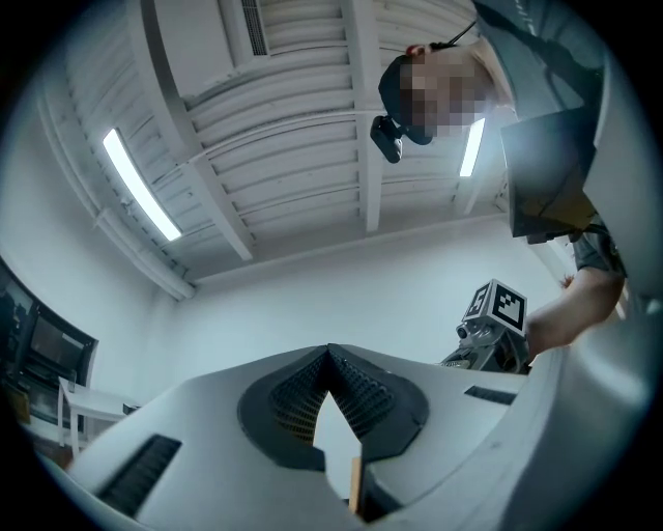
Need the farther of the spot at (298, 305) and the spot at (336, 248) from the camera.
the spot at (336, 248)
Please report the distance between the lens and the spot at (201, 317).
1.47 m
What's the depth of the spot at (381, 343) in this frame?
1.15 m
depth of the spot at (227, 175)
1.23 m
